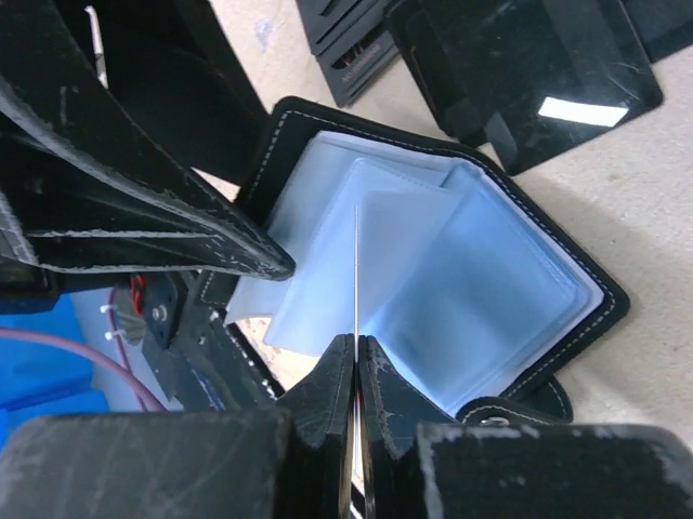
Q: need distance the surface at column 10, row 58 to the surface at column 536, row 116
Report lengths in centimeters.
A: 14.4
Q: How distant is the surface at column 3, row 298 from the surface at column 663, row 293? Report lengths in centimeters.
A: 39.2
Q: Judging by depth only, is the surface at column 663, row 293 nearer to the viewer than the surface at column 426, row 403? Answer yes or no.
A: No
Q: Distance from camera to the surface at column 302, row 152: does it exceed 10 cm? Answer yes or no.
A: Yes
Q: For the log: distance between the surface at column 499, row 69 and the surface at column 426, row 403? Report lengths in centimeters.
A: 12.4
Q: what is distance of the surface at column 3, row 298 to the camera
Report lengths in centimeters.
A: 33.6
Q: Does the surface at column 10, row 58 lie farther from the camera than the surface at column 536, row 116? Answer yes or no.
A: No
